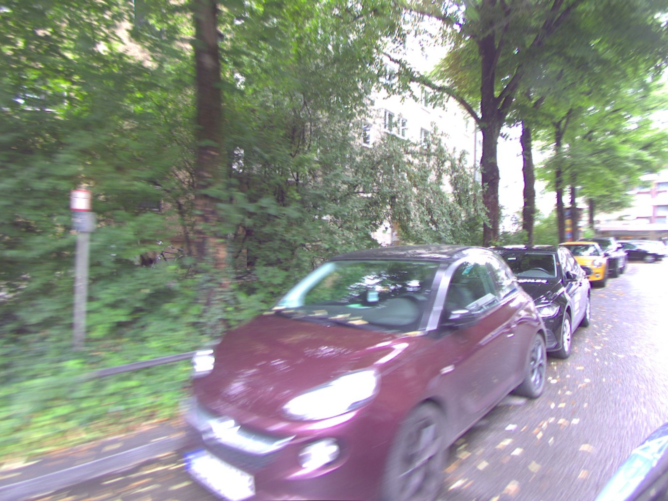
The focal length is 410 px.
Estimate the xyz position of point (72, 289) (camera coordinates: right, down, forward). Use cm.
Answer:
(-314, 45, 483)

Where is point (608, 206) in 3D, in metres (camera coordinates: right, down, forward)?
(27.18, -4.18, 42.59)

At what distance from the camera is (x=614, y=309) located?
29.6 feet

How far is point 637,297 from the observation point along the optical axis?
10783mm

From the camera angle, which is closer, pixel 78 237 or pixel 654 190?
pixel 78 237

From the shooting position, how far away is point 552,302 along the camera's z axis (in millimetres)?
5368

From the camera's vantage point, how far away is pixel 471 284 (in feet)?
11.8

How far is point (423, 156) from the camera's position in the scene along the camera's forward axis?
10049mm

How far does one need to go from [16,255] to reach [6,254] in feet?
0.42

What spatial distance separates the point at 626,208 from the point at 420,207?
5283 centimetres

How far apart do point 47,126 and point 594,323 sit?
9252 millimetres

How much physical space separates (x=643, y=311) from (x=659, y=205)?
49.8 meters

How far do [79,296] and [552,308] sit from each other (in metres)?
5.77

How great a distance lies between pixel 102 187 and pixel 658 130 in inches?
1432

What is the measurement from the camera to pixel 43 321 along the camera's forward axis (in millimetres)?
4681

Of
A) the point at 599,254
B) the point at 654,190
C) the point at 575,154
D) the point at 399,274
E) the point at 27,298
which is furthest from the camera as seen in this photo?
the point at 654,190

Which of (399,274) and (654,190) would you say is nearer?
(399,274)

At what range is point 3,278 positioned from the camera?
5610 millimetres

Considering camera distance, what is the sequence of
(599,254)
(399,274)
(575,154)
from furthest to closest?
(575,154) → (599,254) → (399,274)

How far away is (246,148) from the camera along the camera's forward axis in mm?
6460

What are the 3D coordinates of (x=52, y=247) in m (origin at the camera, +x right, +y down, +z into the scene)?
(-3.04, -0.03, 4.32)

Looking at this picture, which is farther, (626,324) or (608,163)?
(608,163)

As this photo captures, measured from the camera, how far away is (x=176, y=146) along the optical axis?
5529 millimetres
